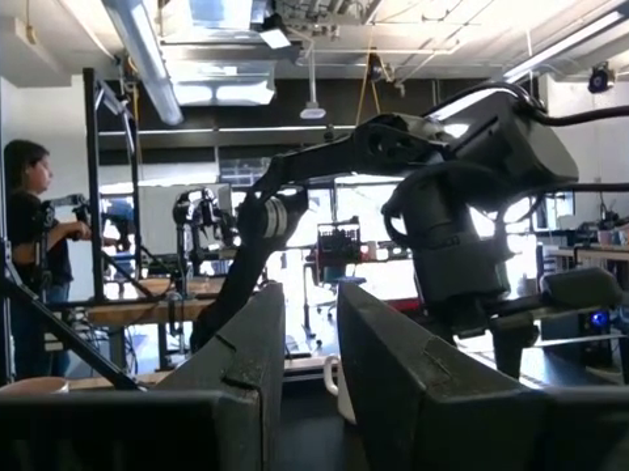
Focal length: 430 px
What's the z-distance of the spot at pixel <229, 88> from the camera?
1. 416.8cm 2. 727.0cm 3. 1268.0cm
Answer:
1
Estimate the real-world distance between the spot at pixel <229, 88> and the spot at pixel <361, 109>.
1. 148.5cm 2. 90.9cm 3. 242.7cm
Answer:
1
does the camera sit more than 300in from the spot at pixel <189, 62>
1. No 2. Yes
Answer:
1
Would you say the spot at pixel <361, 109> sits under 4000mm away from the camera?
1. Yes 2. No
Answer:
2
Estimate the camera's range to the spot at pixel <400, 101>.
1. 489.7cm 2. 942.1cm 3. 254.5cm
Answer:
1
